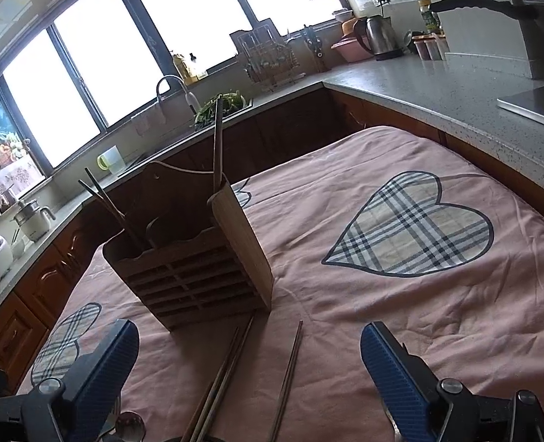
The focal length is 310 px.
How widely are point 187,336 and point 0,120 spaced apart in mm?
2592

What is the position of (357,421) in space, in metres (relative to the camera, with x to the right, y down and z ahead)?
(0.065, 0.142, 0.178)

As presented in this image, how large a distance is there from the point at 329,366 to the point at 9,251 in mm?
1522

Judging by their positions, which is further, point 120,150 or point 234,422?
point 120,150

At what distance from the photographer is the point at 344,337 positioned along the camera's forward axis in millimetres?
250

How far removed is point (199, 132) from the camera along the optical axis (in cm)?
139.8

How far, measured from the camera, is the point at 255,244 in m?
0.339

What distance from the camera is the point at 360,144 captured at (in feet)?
1.914

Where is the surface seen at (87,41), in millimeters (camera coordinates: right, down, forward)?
(-1321, -1371, 1667)

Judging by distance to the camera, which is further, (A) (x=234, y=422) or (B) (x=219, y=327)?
(B) (x=219, y=327)

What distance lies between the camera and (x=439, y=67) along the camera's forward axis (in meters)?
0.739

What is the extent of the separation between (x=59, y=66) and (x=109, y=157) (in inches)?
39.88

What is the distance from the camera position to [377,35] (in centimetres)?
118.0

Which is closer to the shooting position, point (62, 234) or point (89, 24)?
point (62, 234)

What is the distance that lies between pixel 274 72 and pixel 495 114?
4.660ft

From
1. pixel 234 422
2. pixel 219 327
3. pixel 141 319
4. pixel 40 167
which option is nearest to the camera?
pixel 234 422

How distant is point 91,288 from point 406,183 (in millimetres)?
616

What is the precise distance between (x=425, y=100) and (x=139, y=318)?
651 millimetres

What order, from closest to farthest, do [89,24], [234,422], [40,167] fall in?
[234,422] < [89,24] < [40,167]

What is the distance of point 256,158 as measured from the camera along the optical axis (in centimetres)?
143.8

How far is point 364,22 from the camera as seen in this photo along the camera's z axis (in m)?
1.197

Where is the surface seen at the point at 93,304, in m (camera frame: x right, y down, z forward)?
(-0.334, 0.154, 0.487)

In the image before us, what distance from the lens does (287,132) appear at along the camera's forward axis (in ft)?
4.520
